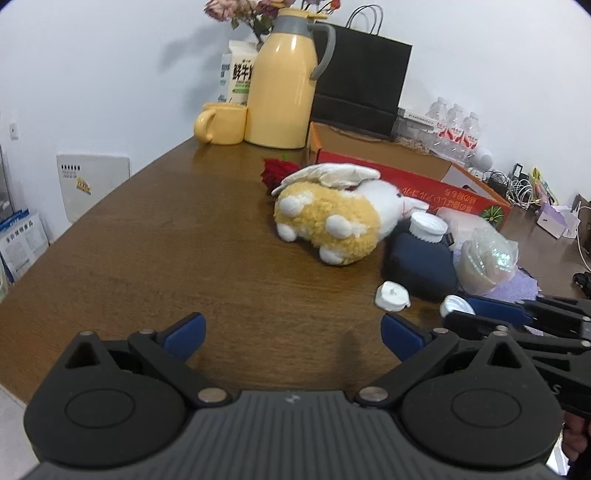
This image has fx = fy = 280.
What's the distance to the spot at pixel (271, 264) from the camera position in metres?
about 0.236 m
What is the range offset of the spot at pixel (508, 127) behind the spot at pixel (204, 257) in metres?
about 0.440 m
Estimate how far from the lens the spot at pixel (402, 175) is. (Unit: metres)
about 0.320 m
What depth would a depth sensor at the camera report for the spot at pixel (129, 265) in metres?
about 0.199 m
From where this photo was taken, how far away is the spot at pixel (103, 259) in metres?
about 0.197 m
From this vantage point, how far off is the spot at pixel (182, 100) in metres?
about 0.707 m
